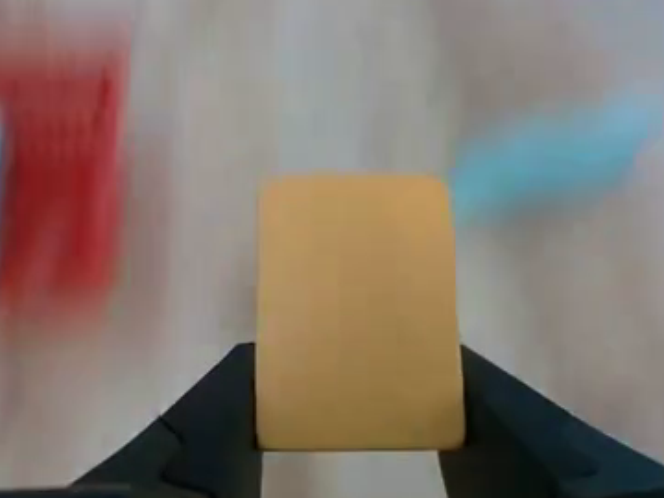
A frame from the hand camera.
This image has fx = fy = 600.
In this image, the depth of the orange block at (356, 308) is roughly 9.4 cm.
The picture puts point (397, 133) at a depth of 30.2 cm.
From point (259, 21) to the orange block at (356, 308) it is 26.4 cm.
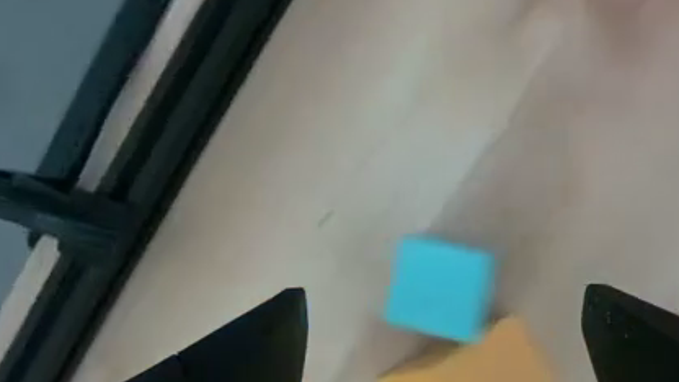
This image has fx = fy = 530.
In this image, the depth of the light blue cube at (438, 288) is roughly 16.7 cm.
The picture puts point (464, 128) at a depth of 19.3 cm.
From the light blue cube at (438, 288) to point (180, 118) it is 11.9 cm.
